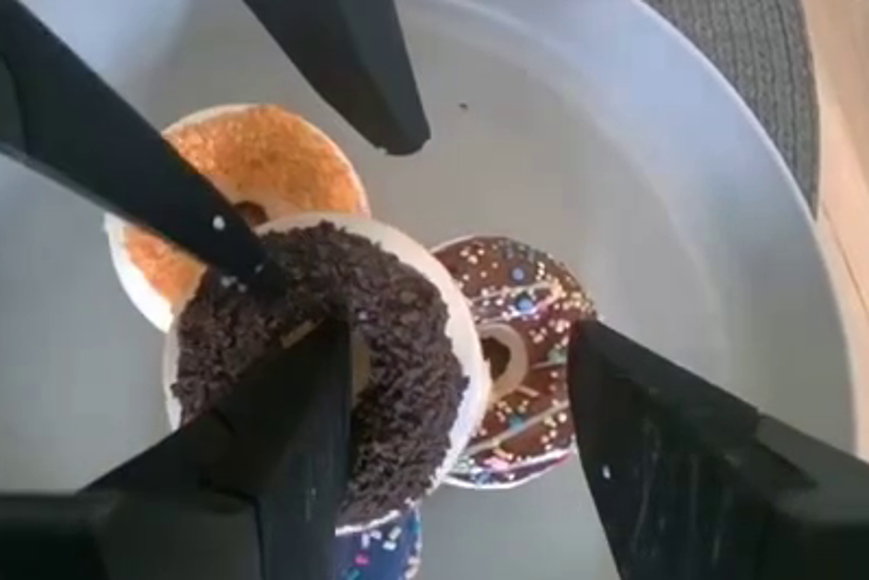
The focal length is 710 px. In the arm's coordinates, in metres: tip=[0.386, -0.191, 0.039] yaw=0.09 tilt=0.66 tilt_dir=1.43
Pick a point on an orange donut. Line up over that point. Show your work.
Orange donut: at (236, 166)
Going straight down, the gripper lands at: (455, 371)
Gap right in the image ~ -0.035 m
Gap up in the image ~ 0.036 m
Image right, in the arm's axes = (cos(yaw), sin(yaw)) = (cos(0.09), sin(0.09)) = (0.996, 0.090)
Image up, in the arm's axes = (-sin(yaw), cos(yaw)) = (-0.090, 0.996)
Move = gap right * image right + gap up * image up = -0.035 * (0.996, 0.090) + 0.036 * (-0.090, 0.996) = (-0.038, 0.033) m
Goal = tip + move = (0.386, -0.191) + (-0.038, 0.033) = (0.348, -0.158) m
Length of the move = sqrt((-0.038)**2 + 0.033**2) = 0.050 m
Lined up before moving (within 0.02 m)? 0.050 >= 0.02, so no
